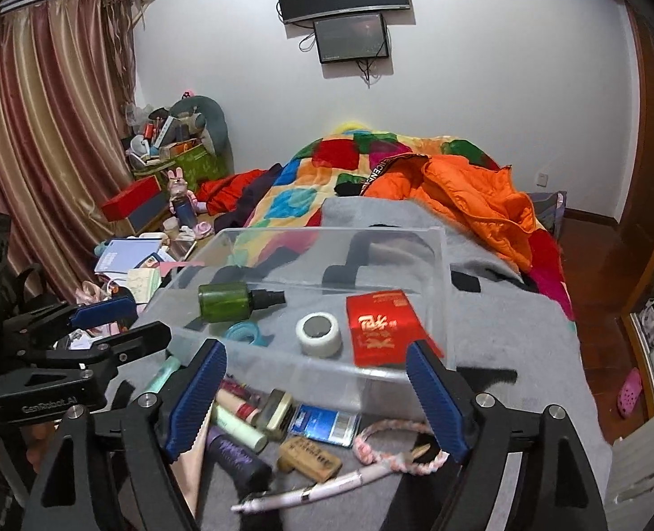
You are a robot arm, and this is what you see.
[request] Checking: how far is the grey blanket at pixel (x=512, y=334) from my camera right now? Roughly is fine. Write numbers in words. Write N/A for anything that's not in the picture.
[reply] Two hundred nineteen millimetres
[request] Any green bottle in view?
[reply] Yep
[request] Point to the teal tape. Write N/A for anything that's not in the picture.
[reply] (x=243, y=333)
